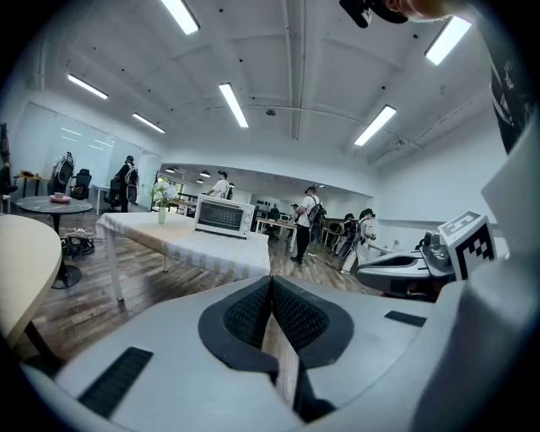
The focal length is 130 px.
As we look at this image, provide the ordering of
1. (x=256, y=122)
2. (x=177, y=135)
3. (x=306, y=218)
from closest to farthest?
(x=306, y=218) < (x=256, y=122) < (x=177, y=135)

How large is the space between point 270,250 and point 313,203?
68.97 inches

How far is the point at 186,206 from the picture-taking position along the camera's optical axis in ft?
11.49

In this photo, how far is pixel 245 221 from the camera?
1.00 meters

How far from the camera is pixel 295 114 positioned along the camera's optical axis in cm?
278.9

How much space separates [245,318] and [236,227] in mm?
965

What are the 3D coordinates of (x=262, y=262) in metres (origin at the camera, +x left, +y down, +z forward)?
(0.041, 0.251, 0.637)

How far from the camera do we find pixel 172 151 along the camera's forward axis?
13.846ft

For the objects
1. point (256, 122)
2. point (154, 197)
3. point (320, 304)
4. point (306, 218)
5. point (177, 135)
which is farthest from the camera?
point (177, 135)

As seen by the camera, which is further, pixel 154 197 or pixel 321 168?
pixel 321 168

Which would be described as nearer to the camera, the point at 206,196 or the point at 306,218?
the point at 206,196

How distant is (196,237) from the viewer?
0.78 meters

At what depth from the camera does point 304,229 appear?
2992 millimetres

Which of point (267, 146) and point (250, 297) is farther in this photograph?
point (267, 146)

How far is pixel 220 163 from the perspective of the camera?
4129 millimetres

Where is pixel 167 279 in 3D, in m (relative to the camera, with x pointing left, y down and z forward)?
(1.291, 0.818, 1.236)

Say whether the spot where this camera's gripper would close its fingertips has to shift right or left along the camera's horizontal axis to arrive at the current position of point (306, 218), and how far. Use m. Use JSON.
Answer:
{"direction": "right", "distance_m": 0.839}

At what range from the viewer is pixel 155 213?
1058 mm

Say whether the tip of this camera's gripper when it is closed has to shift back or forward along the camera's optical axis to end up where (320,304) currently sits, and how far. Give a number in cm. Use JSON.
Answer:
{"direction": "back", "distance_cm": 4.7}

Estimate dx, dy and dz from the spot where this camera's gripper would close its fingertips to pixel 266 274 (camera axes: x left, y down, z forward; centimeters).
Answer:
(3.0, 23.6, 47.0)

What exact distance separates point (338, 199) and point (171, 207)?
6852mm

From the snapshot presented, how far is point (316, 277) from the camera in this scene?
236.6cm

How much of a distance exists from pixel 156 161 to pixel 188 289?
568.6 centimetres

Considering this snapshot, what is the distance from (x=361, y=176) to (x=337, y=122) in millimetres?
2020

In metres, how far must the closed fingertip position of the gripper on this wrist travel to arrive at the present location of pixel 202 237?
0.86

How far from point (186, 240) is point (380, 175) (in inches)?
216.52

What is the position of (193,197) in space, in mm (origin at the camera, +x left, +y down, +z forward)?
(2978, -647, 4477)
